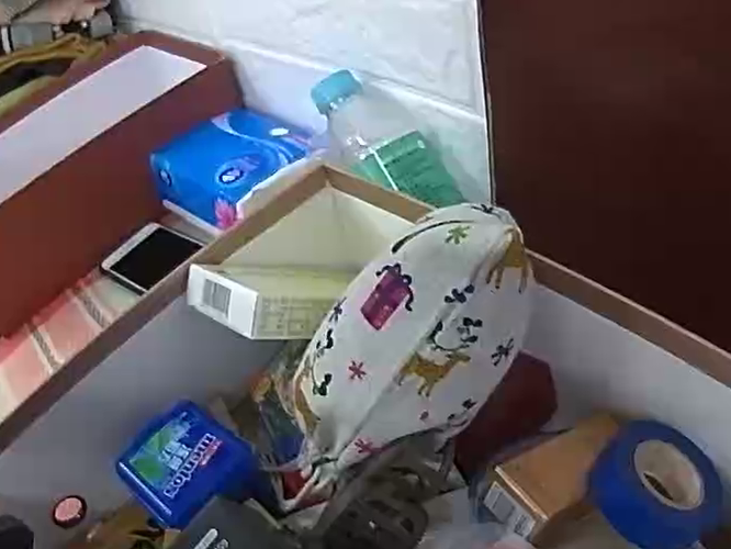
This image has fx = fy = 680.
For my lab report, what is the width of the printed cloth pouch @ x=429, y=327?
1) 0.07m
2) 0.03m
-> 1
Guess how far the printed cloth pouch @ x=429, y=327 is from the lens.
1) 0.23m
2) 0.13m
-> 1
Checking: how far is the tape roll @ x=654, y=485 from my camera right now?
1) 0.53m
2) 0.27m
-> 2
